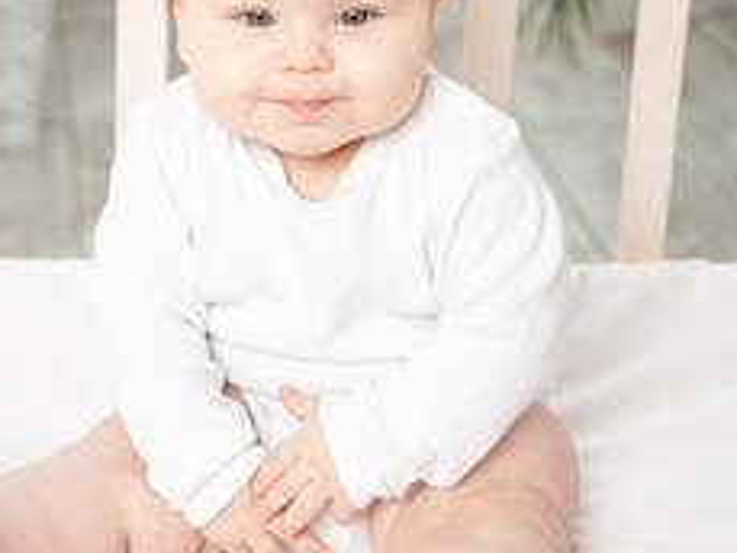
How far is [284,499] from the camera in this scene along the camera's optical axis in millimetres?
1197

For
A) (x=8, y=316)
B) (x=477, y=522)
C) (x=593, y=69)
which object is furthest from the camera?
(x=593, y=69)

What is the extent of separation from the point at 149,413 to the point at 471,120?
0.25 meters

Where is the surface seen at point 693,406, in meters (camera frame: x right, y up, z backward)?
(0.20, -0.08, -1.39)

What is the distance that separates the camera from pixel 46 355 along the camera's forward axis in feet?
4.62

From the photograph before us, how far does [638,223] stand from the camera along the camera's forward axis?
1.57 meters

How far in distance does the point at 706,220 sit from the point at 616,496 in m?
1.16

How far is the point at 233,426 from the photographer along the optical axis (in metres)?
1.22

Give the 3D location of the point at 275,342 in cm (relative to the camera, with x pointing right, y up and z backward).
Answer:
(-5, -4, -125)

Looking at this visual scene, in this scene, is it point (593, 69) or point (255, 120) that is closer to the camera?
point (255, 120)

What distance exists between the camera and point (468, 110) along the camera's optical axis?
1.23 meters

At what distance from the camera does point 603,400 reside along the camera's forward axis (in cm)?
139

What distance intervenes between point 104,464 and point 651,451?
0.34 meters

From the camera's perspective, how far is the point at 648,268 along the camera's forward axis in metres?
1.52

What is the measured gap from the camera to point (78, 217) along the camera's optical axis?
2.37 m

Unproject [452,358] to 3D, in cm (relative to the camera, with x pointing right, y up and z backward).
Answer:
(5, -4, -119)

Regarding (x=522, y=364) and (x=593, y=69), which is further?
(x=593, y=69)

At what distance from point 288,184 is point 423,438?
0.17 m

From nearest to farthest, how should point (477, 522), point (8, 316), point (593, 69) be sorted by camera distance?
point (477, 522) → point (8, 316) → point (593, 69)

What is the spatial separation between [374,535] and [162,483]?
0.40 feet

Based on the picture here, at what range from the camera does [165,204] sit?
125 cm

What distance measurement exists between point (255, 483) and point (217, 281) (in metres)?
0.12

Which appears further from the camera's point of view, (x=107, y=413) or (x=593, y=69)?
(x=593, y=69)
